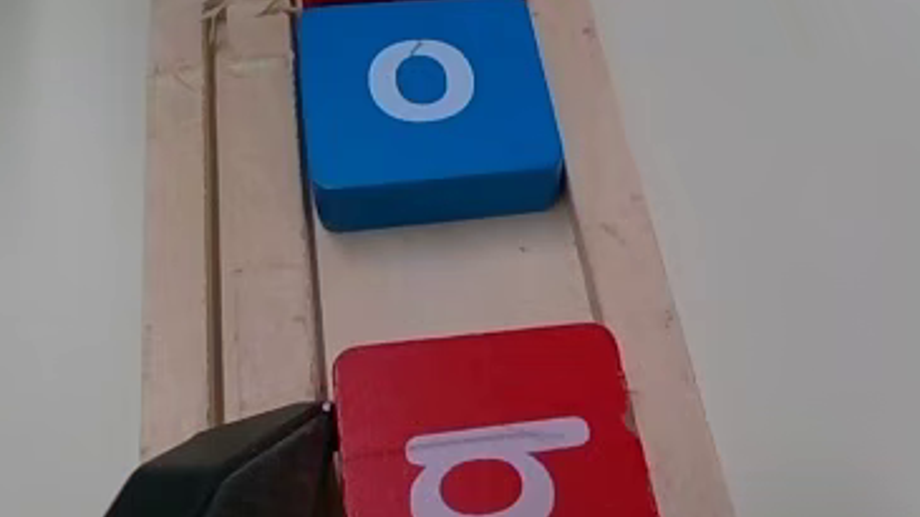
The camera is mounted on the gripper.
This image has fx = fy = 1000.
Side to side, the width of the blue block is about 3.2 cm.
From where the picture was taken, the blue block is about 13.0 cm away.
